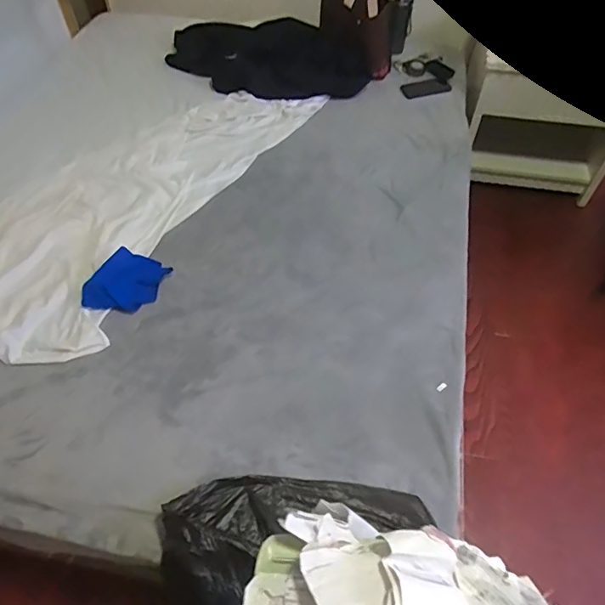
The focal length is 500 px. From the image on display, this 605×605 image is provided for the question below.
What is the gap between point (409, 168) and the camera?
1.50 m

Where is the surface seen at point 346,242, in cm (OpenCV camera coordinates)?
(11.6, -15.8, 131.3)

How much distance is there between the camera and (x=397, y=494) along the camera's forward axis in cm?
90.8

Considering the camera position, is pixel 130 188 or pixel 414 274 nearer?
pixel 414 274

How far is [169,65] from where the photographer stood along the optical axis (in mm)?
1894

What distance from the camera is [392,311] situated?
1182mm

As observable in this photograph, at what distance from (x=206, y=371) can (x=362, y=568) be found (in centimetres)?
61.4

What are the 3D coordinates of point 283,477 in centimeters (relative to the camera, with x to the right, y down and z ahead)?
(-3.6, 33.2, 94.5)

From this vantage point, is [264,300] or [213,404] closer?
[213,404]

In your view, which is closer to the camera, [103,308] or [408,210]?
[103,308]

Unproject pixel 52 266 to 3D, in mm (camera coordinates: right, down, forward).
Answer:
(-632, -91, 1254)

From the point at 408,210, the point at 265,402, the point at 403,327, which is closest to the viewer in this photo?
the point at 265,402

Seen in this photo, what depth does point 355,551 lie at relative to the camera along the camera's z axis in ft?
1.81

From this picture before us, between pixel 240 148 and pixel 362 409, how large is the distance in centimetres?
94.8

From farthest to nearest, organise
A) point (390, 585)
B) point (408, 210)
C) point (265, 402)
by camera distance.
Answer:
point (408, 210), point (265, 402), point (390, 585)

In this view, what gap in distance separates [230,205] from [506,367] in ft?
3.29

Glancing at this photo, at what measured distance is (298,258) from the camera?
4.194 ft

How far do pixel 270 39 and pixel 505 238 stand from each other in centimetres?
118.8

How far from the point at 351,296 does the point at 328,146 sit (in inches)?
24.17

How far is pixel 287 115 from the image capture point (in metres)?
1.69

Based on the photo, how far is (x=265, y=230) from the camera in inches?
52.62

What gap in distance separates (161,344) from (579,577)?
115.9 cm

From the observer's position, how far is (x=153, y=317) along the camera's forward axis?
1157 millimetres
